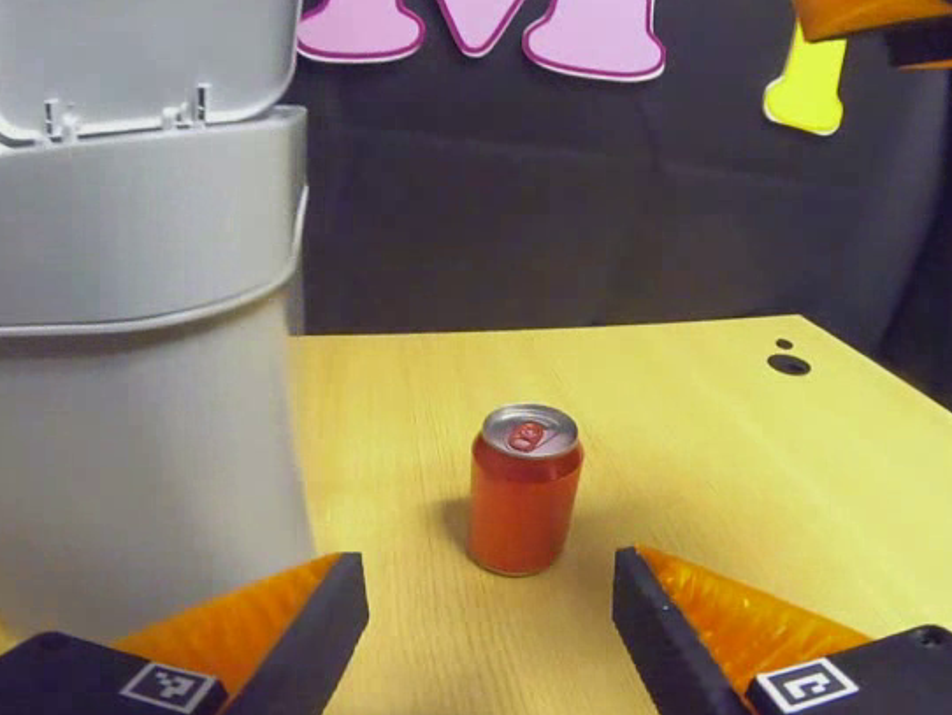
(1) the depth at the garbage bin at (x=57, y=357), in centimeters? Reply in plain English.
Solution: In camera coordinates, the garbage bin at (x=57, y=357) has a depth of 11cm.
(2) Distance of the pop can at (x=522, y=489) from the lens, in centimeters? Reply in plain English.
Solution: The camera sees the pop can at (x=522, y=489) at a depth of 30cm.
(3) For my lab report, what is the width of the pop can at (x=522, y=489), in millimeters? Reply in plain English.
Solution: Measured across, the pop can at (x=522, y=489) comes to 59mm.
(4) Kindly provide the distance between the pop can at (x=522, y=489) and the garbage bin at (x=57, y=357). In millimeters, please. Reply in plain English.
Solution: The distance from the pop can at (x=522, y=489) to the garbage bin at (x=57, y=357) is 246mm.
